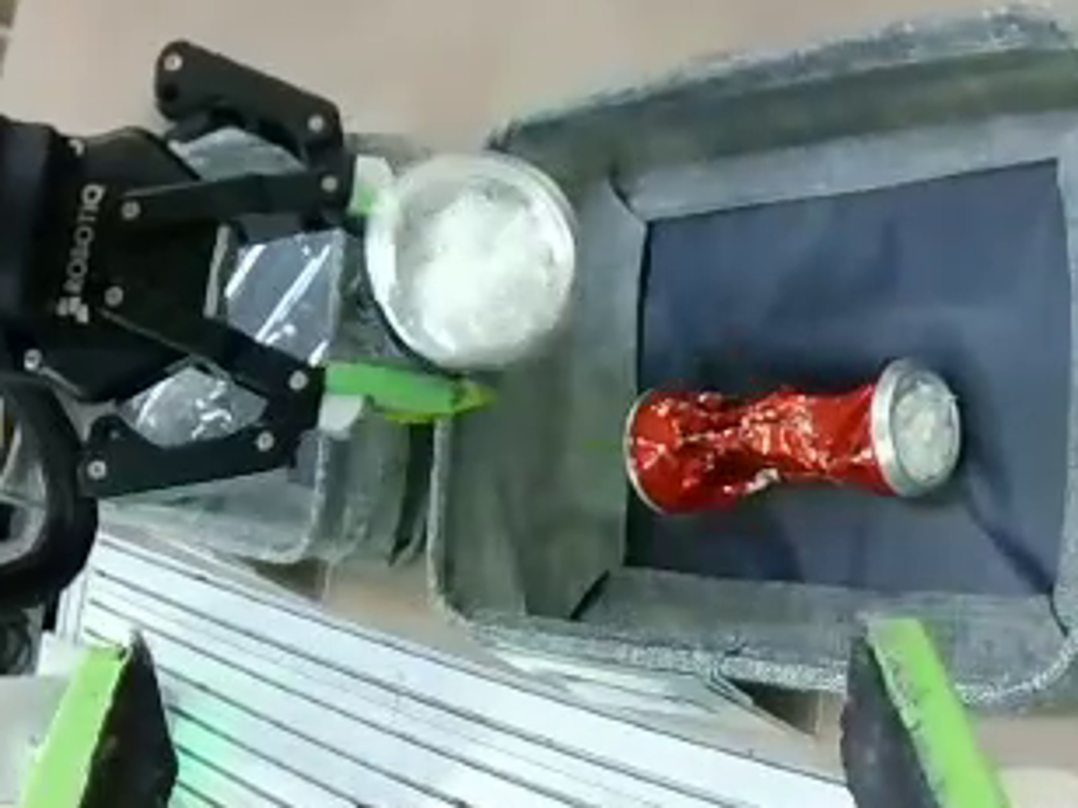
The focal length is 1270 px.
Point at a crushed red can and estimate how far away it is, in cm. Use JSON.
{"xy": [883, 438], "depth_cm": 43.3}
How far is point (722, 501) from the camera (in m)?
0.510
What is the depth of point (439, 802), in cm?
81.1
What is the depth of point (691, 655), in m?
0.438
